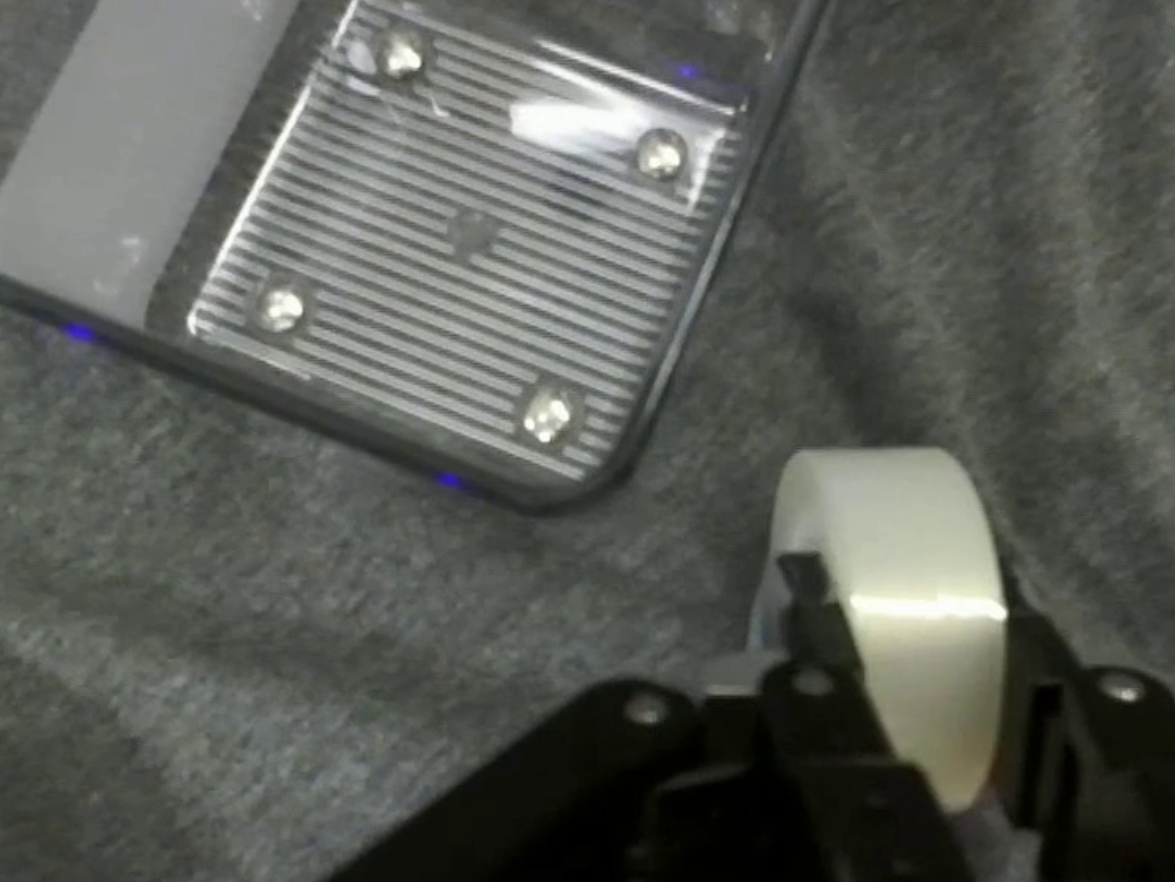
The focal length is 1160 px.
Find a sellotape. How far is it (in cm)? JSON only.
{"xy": [913, 530], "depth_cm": 16.8}
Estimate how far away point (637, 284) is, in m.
0.196
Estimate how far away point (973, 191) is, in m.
0.204
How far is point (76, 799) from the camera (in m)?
0.173
